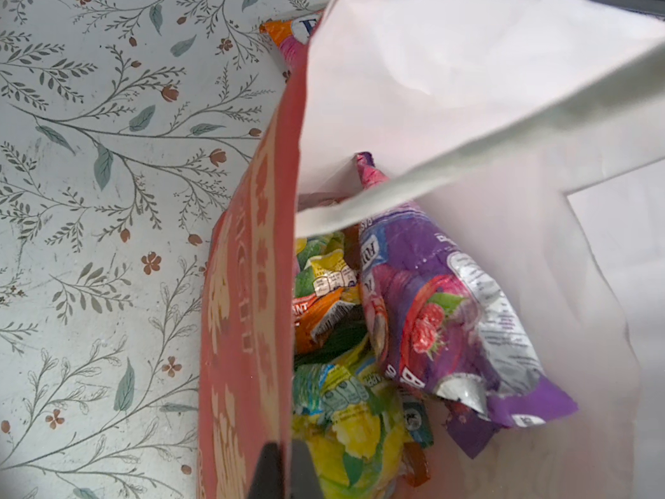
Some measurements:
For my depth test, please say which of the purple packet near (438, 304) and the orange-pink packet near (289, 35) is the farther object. The orange-pink packet
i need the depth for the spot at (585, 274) ~0.22 meters
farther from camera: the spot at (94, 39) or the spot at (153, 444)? The spot at (94, 39)
